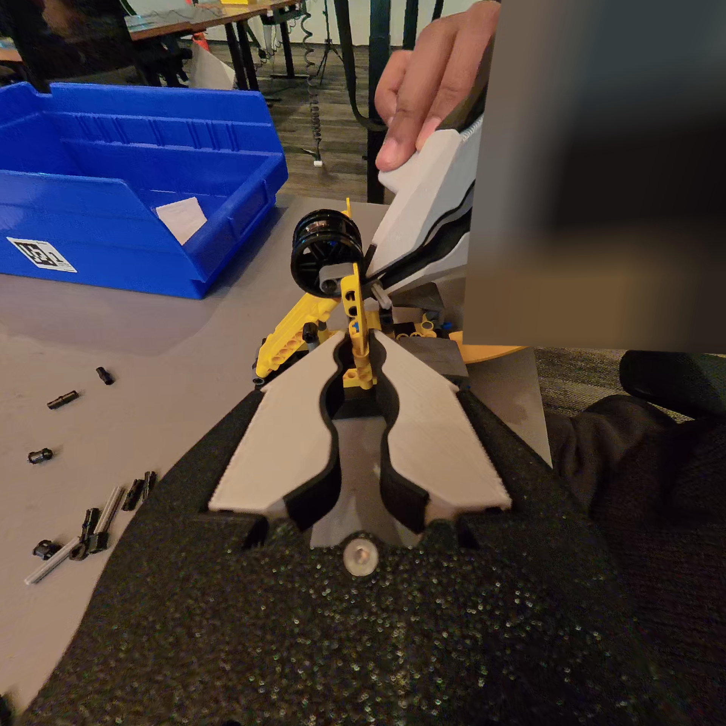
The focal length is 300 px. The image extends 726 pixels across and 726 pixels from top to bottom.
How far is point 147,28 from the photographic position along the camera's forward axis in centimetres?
171.2

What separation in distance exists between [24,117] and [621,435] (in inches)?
27.82

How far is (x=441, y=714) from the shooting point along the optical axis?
3.7cm

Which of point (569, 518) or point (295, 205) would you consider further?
point (295, 205)

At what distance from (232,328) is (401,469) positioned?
0.219m

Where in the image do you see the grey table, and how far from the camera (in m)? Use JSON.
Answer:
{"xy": [157, 353], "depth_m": 0.234}

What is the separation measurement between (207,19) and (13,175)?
3114mm

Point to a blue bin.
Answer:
[137,188]

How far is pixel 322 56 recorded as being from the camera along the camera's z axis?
4.035m

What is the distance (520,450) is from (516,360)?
17.1 centimetres

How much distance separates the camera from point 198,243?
23.2 centimetres

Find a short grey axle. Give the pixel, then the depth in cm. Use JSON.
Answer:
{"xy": [382, 295], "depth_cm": 13.4}

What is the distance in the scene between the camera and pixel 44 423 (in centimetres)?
19.8

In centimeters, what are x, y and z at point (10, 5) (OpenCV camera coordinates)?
(-123.5, -125.5, 106.8)

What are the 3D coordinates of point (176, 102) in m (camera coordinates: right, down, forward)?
(-0.198, -0.276, 0.322)

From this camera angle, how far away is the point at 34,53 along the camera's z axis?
1.169m

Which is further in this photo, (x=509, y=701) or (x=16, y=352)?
(x=16, y=352)

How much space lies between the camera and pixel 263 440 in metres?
0.079

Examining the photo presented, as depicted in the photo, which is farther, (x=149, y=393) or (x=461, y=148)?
(x=149, y=393)

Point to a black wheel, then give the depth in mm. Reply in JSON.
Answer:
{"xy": [326, 251], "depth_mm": 125}

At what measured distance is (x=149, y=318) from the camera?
0.840 feet
